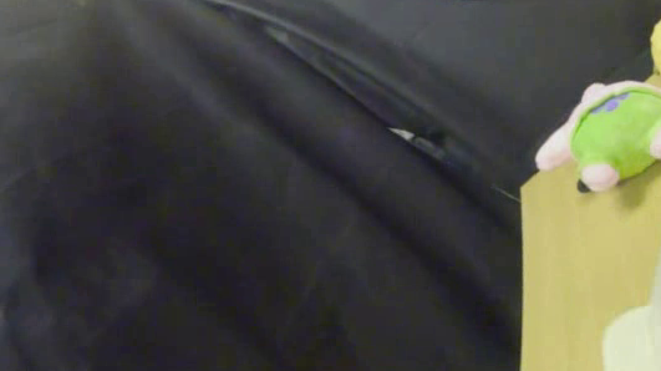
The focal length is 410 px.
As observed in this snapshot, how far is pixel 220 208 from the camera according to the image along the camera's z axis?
2.204 ft

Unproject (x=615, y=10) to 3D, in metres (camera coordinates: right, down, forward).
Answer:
(0.521, -0.425, 0.591)

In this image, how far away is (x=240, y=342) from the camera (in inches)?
21.83

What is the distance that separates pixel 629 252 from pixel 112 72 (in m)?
0.931

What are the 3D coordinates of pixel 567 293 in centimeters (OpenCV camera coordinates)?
(27.6, 14.3, 40.7)

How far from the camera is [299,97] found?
836 millimetres

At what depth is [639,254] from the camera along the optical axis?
1.085ft

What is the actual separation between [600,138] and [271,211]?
1.713 feet

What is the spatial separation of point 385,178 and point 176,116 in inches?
17.20

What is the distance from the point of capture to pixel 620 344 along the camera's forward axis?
27.7cm

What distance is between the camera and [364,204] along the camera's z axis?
0.795m

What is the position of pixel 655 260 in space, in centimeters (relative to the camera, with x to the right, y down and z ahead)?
(31.7, 7.8, 30.3)

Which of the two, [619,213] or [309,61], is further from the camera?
[309,61]

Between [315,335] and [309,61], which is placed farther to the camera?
[309,61]

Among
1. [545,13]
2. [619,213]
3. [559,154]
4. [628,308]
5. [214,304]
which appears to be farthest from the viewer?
[545,13]

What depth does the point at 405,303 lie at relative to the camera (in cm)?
68.0

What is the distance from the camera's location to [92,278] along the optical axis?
1.736 ft

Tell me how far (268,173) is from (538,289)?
0.501 metres

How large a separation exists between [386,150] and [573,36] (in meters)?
0.474

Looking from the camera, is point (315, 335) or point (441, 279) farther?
point (441, 279)

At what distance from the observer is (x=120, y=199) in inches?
24.05

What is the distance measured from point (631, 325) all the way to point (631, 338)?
16 mm

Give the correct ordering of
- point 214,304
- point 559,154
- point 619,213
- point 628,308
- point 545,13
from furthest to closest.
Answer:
1. point 545,13
2. point 214,304
3. point 559,154
4. point 619,213
5. point 628,308
